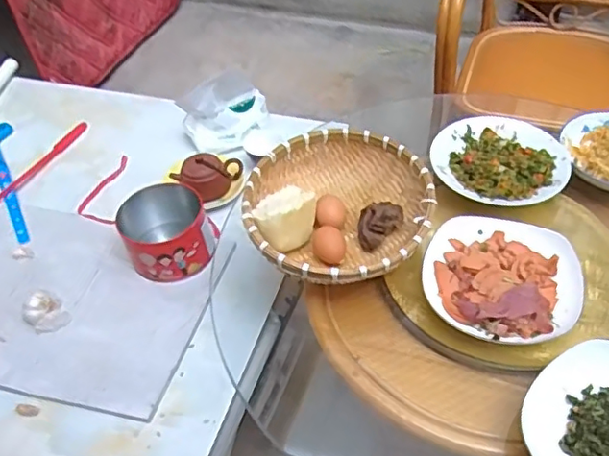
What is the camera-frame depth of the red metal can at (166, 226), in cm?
90.9
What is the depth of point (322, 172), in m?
0.72
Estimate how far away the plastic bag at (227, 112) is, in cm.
109.7
